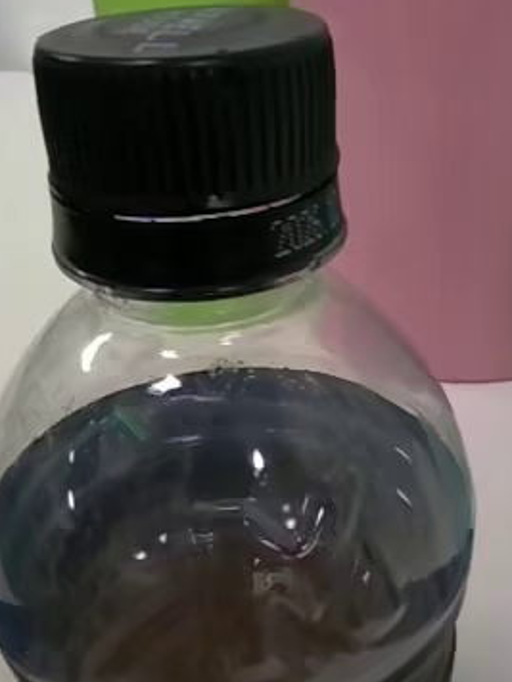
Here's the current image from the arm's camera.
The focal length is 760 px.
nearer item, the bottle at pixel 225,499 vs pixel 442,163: The bottle at pixel 225,499
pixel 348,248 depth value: 31.8cm
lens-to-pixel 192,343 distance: 8.2cm
